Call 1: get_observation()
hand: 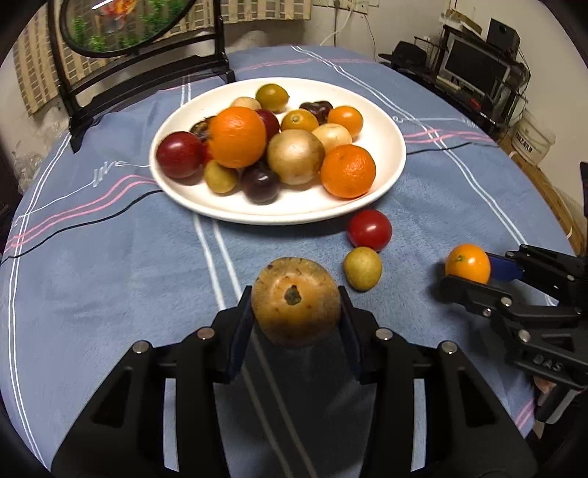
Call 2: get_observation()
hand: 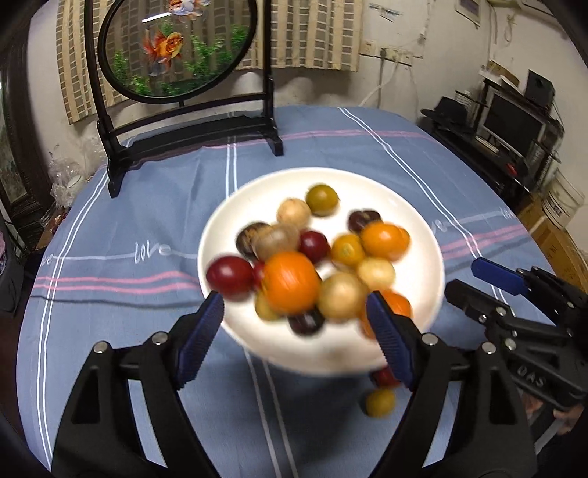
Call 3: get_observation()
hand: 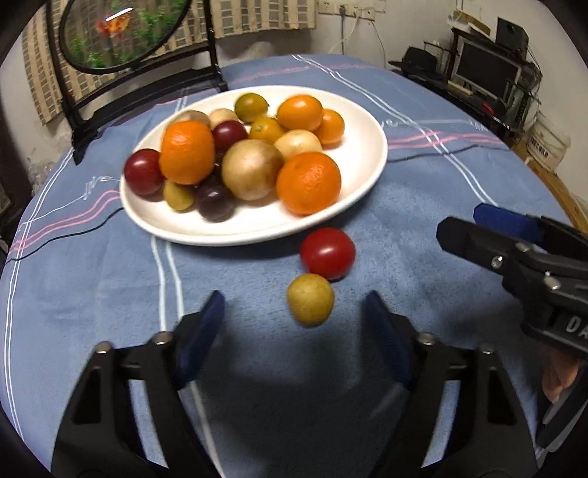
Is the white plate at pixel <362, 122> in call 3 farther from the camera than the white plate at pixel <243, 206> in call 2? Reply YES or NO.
NO

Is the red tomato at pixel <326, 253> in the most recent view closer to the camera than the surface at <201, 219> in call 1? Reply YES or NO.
YES

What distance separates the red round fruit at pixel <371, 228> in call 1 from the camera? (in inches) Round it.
6 inches

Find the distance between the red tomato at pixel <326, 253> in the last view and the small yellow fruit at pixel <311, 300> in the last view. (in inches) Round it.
1 inch

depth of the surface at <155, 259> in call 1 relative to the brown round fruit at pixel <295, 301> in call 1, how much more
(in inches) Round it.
2 inches

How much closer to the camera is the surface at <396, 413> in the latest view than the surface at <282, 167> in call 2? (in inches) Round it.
12 inches

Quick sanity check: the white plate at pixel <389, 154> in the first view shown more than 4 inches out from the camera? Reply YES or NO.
YES

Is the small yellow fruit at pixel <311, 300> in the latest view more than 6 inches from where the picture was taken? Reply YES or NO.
NO

